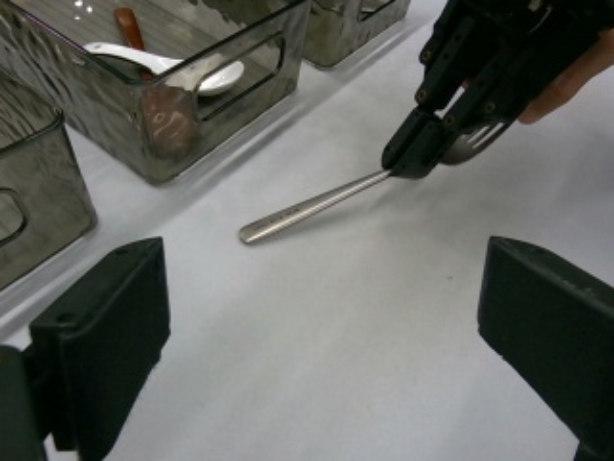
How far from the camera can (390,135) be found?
32.0 cm

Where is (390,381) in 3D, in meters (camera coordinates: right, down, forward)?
(0.042, 0.076, 0.210)

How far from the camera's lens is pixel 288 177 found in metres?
0.278

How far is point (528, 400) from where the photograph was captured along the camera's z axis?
216 mm

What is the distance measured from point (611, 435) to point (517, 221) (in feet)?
0.797

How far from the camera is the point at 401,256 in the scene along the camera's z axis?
0.839ft

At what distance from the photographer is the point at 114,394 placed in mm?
73

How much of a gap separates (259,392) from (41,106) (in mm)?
168

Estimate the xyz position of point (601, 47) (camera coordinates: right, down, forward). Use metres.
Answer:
(0.140, -0.087, 0.203)

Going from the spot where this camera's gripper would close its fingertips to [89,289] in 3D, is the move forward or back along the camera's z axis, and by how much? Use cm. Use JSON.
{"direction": "back", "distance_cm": 3.9}

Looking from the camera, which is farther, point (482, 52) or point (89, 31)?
point (89, 31)

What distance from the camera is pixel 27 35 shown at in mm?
227

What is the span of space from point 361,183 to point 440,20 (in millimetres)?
100

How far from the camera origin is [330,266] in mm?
244

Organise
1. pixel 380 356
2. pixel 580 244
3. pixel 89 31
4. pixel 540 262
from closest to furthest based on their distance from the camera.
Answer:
pixel 540 262 < pixel 380 356 < pixel 580 244 < pixel 89 31

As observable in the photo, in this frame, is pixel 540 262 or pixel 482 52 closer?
pixel 540 262

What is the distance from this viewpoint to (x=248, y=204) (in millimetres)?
260

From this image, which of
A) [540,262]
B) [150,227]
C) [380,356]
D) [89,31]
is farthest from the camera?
[89,31]

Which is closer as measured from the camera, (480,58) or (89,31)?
(480,58)

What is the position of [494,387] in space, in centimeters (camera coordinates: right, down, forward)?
(9.6, 8.1, 21.7)

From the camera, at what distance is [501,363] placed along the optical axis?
22.5cm

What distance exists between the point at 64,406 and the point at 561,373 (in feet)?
0.283

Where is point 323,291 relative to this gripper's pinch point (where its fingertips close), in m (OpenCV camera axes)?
(0.004, 0.026, 0.120)

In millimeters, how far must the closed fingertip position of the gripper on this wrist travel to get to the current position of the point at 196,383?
118

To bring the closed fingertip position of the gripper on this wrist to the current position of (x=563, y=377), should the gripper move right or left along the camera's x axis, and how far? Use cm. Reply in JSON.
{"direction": "right", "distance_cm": 4.1}

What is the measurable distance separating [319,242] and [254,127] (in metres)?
0.106

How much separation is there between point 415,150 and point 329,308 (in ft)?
0.340
